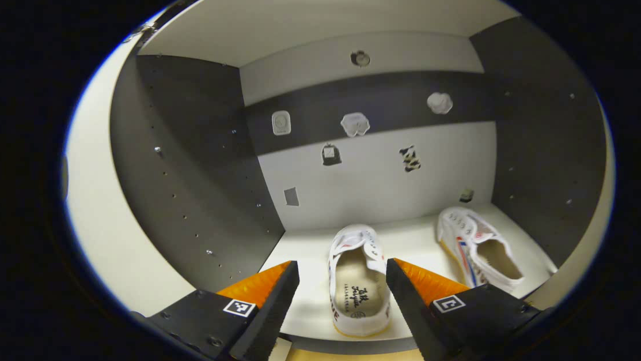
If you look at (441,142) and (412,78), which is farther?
(441,142)

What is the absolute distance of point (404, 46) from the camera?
21.7 centimetres

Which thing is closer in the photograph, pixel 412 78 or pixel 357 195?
pixel 412 78

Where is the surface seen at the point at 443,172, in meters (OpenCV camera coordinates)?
(0.235, -0.016, 0.295)

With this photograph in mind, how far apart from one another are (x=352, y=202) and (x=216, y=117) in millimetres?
309

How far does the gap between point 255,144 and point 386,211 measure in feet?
1.014

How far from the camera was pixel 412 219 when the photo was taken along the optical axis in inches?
13.64

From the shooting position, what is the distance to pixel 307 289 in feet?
0.786

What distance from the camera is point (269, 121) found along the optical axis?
0.329 m

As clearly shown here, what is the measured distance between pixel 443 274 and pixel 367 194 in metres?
0.219

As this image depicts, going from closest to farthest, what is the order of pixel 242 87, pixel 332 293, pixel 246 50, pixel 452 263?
pixel 332 293, pixel 452 263, pixel 246 50, pixel 242 87

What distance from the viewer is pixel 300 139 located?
33.2 cm

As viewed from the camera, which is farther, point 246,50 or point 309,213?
point 309,213

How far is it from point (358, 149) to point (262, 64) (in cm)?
27.0

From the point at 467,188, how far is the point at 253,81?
19.90 inches

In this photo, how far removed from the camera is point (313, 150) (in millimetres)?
336

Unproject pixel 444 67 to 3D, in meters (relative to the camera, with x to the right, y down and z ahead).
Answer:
(0.217, -0.233, 0.213)

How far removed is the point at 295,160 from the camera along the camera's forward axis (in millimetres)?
351

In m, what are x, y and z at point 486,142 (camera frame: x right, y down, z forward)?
(0.326, -0.086, 0.245)

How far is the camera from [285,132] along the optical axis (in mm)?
332

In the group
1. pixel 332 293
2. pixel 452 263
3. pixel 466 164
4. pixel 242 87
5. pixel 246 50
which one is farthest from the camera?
pixel 242 87

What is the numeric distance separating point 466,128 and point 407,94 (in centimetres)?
13.6

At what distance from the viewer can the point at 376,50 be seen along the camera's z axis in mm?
233
